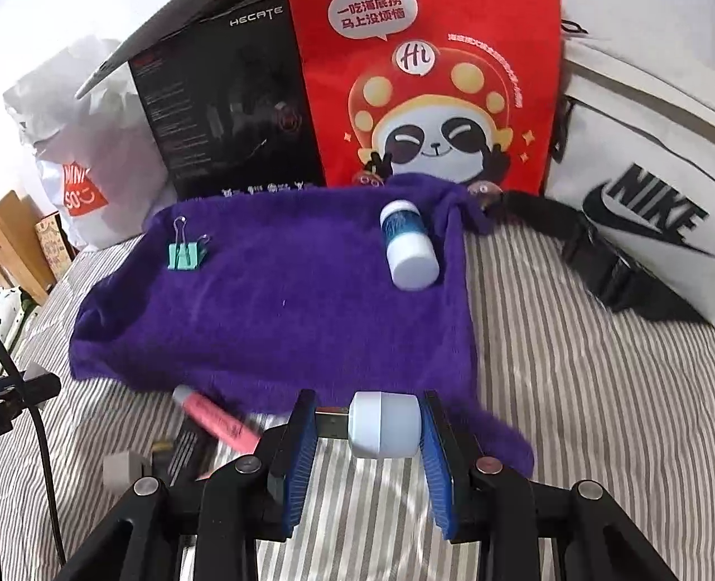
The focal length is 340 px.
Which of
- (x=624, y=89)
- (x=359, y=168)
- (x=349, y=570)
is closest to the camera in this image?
(x=349, y=570)

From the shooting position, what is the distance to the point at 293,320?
0.26 metres

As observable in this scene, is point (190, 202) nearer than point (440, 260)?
No

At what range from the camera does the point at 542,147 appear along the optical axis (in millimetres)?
273

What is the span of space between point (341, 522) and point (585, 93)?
1.220ft

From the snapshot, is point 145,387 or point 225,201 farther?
point 225,201

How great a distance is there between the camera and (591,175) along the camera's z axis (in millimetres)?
246

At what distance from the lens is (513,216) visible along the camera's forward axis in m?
0.32

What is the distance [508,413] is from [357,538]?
0.383 feet

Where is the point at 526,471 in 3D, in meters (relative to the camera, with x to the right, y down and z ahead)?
(0.089, 0.094, 0.145)

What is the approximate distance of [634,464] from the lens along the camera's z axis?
0.14m

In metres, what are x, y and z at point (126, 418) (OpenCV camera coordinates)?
(-0.190, 0.100, 0.219)

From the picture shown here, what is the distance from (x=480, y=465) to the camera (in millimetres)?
70

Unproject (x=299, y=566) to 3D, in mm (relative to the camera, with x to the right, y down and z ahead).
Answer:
(-34, 149, 141)

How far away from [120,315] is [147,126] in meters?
0.24

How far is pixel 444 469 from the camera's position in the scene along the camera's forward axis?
72 mm

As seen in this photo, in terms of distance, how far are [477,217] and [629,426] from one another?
212mm

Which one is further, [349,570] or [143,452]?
[143,452]

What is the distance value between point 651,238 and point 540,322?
0.14 metres

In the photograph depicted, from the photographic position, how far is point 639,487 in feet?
0.42

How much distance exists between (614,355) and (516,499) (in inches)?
8.24

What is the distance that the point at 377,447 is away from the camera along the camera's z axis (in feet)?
0.33

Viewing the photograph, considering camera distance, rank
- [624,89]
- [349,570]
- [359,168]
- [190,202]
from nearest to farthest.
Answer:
[349,570], [624,89], [359,168], [190,202]
